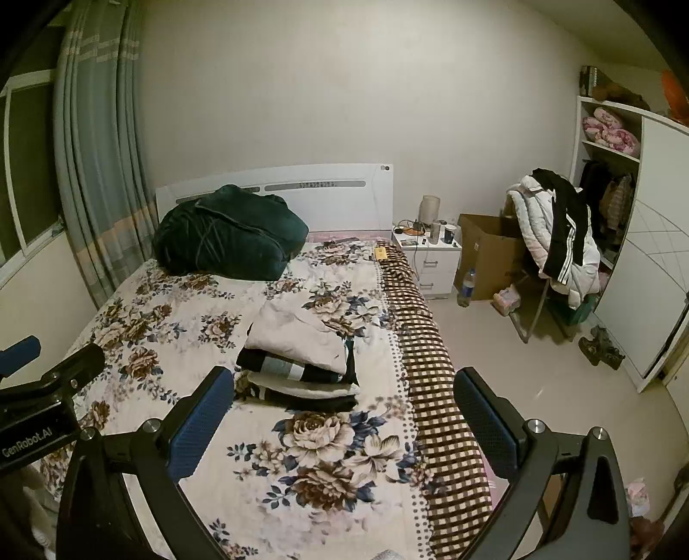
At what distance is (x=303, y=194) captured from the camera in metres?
1.727

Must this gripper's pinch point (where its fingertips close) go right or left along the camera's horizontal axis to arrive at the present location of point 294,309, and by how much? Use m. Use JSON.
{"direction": "left", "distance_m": 0.135}

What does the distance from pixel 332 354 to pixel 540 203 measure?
1614 mm

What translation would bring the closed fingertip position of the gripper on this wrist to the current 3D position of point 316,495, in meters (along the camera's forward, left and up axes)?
(0.371, 0.064, -0.455)

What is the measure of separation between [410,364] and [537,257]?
119.4cm

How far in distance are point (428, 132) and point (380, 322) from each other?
1452 millimetres

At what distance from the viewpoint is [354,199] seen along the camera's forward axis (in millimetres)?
1768

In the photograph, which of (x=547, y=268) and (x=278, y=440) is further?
(x=547, y=268)

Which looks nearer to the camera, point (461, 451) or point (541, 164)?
point (461, 451)

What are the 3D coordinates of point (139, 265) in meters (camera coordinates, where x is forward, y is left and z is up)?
(1.563, 1.535, 0.206)

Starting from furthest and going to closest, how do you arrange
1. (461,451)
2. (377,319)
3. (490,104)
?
(490,104)
(377,319)
(461,451)

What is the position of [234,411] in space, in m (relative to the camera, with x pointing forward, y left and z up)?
(0.697, 0.327, -0.361)

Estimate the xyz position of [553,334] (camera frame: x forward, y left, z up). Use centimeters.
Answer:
(156.7, -166.1, -33.5)

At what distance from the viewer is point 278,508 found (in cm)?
46.5

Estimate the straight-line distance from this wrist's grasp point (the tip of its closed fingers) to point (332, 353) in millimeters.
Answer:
568

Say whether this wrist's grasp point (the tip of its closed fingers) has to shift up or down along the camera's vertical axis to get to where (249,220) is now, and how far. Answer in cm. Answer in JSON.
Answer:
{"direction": "up", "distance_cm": 43.7}

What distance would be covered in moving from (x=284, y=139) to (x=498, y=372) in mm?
2040

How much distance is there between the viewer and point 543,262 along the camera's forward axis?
1266mm

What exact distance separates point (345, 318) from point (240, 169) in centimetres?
135.0

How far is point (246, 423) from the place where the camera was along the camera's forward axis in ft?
2.183

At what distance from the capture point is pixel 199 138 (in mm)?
1453

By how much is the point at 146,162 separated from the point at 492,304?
2.993m

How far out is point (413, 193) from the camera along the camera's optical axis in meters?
1.824

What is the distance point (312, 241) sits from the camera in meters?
1.681

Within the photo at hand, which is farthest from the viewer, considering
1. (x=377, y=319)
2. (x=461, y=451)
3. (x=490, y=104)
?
(x=490, y=104)

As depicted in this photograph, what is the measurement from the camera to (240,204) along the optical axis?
142.0 cm
